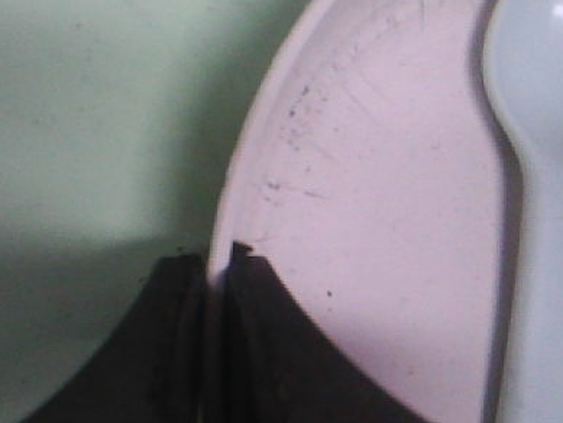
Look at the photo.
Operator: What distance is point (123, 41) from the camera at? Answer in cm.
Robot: 13.7 cm
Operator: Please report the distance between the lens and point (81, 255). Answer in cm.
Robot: 12.7 cm
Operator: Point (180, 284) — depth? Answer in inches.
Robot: 4.3 in
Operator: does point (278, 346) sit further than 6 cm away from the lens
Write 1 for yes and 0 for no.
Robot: 1
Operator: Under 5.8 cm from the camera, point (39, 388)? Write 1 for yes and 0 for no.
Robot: 0
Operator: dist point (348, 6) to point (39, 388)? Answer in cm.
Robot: 9.5 cm
